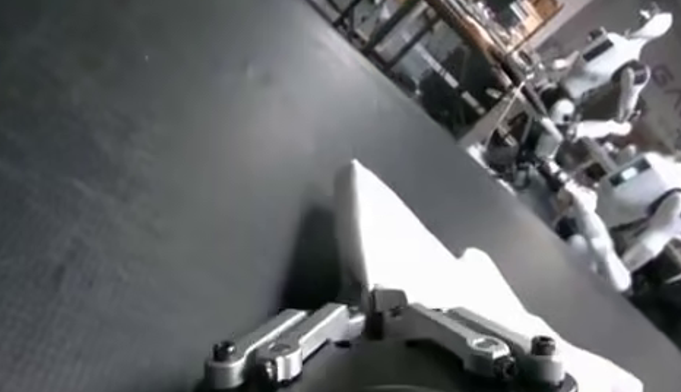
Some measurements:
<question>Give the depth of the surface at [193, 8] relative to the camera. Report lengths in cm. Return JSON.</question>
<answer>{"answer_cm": 33.4}</answer>
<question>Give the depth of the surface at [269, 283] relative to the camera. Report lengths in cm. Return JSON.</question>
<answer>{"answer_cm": 23.0}</answer>
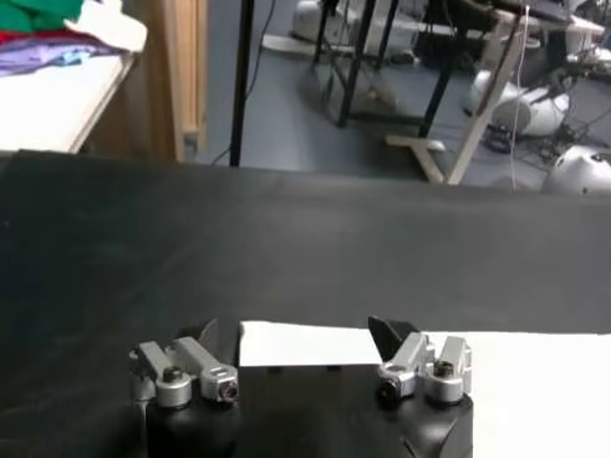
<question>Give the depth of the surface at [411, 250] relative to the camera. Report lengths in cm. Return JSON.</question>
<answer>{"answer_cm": 35.6}</answer>
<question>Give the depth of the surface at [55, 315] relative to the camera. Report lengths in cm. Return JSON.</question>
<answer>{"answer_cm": 24.9}</answer>
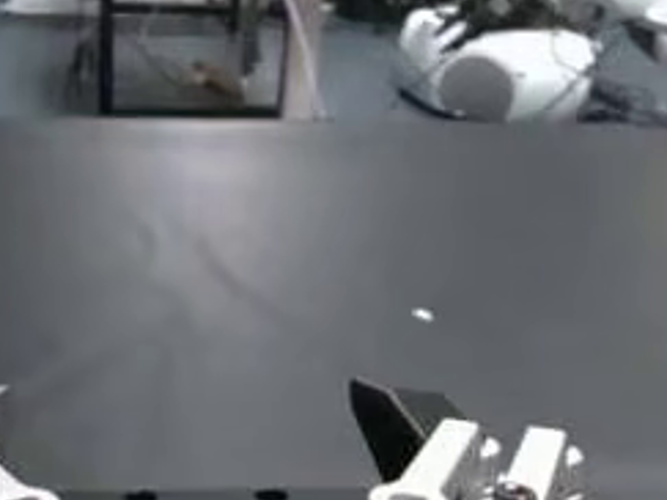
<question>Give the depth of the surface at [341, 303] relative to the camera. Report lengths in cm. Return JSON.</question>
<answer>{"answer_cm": 41.8}</answer>
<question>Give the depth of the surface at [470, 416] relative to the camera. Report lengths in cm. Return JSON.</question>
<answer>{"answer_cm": 36.4}</answer>
